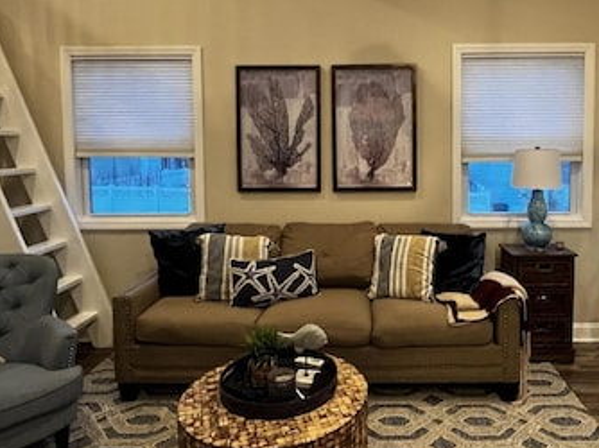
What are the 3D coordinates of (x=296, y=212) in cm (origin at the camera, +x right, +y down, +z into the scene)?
(0, -10, 392)

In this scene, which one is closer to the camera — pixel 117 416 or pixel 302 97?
pixel 117 416

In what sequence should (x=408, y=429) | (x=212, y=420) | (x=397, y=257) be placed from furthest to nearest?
(x=397, y=257) > (x=408, y=429) > (x=212, y=420)

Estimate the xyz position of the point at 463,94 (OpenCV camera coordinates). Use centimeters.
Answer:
(124, -98, 361)

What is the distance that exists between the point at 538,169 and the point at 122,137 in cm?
305

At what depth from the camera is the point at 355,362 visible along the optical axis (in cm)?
301

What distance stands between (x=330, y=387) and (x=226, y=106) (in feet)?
7.83

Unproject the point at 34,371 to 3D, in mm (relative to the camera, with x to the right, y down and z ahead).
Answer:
(-1186, 659, 2617)

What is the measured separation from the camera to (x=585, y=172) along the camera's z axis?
11.6ft

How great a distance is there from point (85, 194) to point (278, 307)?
1.96 metres

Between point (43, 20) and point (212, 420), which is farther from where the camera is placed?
point (43, 20)

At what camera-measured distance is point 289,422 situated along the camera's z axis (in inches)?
80.7

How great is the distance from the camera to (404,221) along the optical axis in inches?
151

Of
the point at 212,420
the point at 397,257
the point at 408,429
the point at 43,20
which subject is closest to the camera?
the point at 212,420

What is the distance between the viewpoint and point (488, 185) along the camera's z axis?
147 inches

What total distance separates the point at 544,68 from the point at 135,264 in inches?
136

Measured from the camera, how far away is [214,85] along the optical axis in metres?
3.84

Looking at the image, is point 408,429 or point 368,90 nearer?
point 408,429

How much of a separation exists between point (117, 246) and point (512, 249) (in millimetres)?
2946

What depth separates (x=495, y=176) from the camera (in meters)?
3.72

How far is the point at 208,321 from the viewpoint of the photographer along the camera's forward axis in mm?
3088

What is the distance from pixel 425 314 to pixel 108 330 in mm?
2279

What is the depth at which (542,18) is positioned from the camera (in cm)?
341
